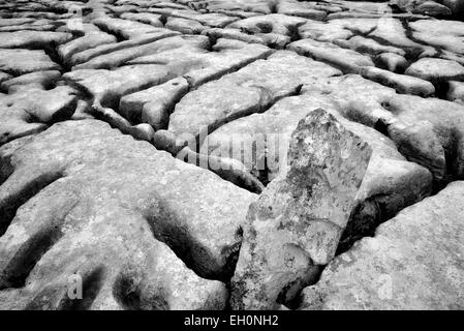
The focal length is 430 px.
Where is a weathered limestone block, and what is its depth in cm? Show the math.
Position in the image: (299, 214)
Endpoints: (251, 307), (342, 127)
Apparent span = √((342 - 251)² + (307 - 127)²) = 202 px
True span ≈ 65.0 cm
Depth = focal length × true span / apparent span = 430 × 65.0 / 202 = 138.4 cm
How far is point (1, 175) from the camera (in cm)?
198.6
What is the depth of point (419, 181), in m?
1.816
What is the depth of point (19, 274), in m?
1.561
